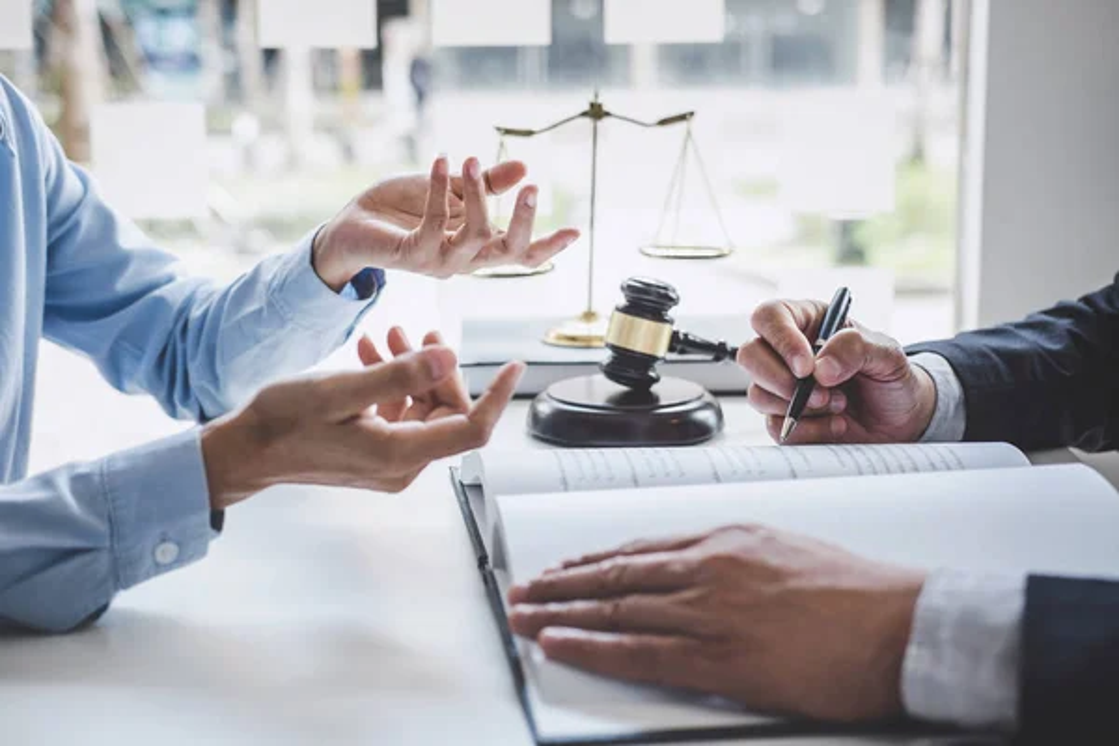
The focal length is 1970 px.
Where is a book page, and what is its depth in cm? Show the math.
Pixel: (715, 467)
Endpoints: (463, 472), (1022, 455)
Size in pixels = √((1022 - 463)² + (472 - 455)²) = 559 px
Real size ≈ 28.6 cm
Distance = focal length × real size / size in pixels = 1970 × 28.6 / 559 = 100.8 cm
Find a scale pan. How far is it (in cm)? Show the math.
Pixel: (687, 252)
Endpoints: (642, 250), (733, 252)
Size in pixels = √((733 - 642)² + (252 - 250)²) = 91 px
Real size ≈ 6.6 cm
Distance = focal length × real size / size in pixels = 1970 × 6.6 / 91 = 142.9 cm
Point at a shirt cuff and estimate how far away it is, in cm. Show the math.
Pixel: (965, 649)
Endpoints: (955, 724), (978, 575)
Size in pixels = √((978 - 955)² + (724 - 575)²) = 151 px
Real size ≈ 6.2 cm
Distance = focal length × real size / size in pixels = 1970 × 6.2 / 151 = 80.9 cm
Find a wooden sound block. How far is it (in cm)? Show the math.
Pixel: (623, 414)
Endpoints: (528, 413), (722, 416)
Size in pixels = √((722 - 528)² + (416 - 413)²) = 194 px
Real size ≈ 11.5 cm
Distance = focal length × real size / size in pixels = 1970 × 11.5 / 194 = 116.8 cm
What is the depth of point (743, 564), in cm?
84.7
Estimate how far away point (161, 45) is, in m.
1.61
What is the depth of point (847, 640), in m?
0.82
